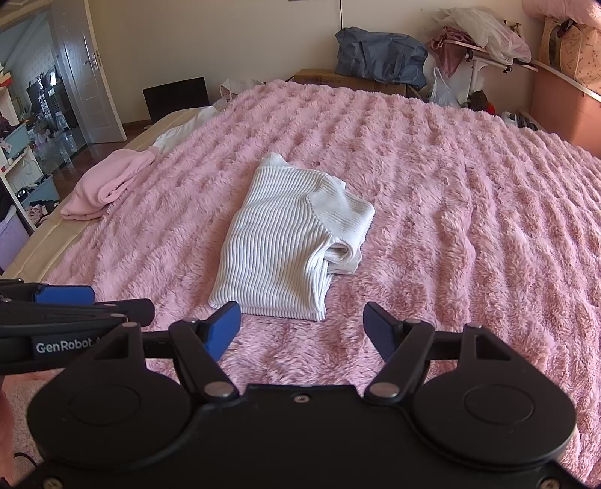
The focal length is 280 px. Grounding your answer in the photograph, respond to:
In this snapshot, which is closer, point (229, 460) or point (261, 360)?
point (229, 460)

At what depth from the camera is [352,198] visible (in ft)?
1.493

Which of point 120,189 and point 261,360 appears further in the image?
point 120,189

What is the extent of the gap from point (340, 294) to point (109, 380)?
328mm

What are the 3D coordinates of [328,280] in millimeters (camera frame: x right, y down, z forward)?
(36, 51, 379)

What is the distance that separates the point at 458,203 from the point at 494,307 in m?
0.214

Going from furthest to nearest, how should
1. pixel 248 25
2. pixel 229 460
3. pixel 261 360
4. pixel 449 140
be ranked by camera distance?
pixel 248 25 → pixel 449 140 → pixel 261 360 → pixel 229 460

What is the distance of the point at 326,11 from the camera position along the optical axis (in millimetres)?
1295

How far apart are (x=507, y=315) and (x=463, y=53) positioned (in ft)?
5.301

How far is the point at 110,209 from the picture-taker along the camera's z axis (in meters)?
0.536

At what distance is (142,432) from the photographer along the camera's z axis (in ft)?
0.129

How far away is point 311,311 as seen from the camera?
322 mm

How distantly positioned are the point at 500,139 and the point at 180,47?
222.2cm

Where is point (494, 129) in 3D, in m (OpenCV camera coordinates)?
(0.606, -0.355, 0.672)

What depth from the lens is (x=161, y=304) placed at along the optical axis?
0.359 m

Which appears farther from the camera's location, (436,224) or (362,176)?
(362,176)

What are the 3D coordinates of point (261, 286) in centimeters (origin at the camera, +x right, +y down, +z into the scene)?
(-5.0, 5.5, 34.8)

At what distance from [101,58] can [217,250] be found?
9.524 ft

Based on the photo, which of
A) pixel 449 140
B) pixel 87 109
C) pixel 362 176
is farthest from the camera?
pixel 87 109

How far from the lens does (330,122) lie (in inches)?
27.63

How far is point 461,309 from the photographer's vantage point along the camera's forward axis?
1.023 ft

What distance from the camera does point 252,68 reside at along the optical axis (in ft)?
5.554

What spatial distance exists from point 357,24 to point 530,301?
68.17 inches
